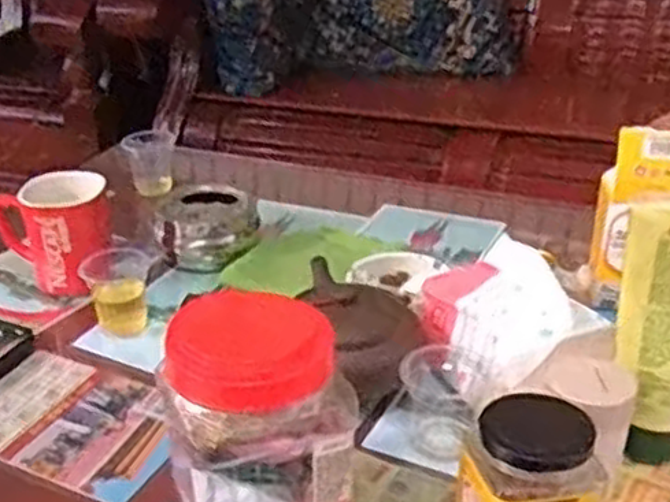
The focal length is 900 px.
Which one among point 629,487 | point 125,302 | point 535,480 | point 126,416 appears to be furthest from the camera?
point 125,302

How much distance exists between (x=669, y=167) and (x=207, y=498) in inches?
17.18

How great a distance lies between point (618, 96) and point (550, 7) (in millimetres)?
230

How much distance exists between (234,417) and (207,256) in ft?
1.275

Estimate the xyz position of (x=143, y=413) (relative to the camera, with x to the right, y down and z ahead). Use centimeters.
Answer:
(-14.4, 12.2, 66.1)

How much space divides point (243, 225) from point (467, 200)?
0.273 meters

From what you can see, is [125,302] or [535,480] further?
[125,302]

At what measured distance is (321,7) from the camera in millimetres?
1954

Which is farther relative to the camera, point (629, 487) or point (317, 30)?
point (317, 30)

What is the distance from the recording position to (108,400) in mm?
677

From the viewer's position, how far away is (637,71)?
186.8 centimetres

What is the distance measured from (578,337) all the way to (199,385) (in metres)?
0.250

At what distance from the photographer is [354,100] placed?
1959 mm

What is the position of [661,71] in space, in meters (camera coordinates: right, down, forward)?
(0.601, -0.330, 1.852)

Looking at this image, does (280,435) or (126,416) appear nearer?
(280,435)

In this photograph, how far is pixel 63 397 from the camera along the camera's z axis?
0.678m

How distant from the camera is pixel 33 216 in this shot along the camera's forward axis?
778 mm

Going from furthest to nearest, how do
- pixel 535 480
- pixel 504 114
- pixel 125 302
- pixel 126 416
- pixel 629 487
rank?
pixel 504 114 > pixel 125 302 > pixel 126 416 > pixel 629 487 > pixel 535 480

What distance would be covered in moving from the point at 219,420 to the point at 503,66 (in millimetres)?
1574

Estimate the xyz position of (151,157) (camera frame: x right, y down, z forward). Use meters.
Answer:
(-0.209, -0.106, 1.021)

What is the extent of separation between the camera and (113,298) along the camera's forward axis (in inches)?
29.31

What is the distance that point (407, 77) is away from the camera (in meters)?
1.966

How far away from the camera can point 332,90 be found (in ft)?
6.432
